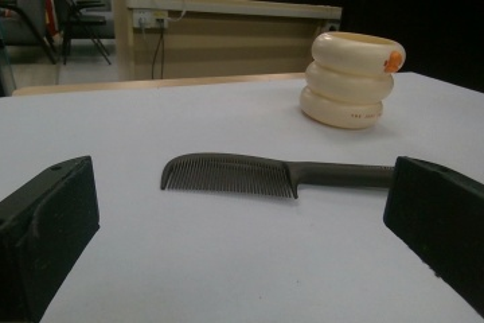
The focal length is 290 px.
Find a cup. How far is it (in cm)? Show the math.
Position in the image: (356, 58)
Opposite edges: (306, 68), (390, 89)
Apparent size = √((390 - 306)² + (89 - 68)²) = 87 px
Real size ≈ 9.7 cm
Depth = focal length × real size / apparent size = 290 × 9.7 / 87 = 32.3 cm
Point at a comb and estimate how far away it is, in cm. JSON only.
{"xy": [214, 171], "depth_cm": 24.8}
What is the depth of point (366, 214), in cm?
22.4
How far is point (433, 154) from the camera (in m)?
0.322
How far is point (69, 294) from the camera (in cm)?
14.9
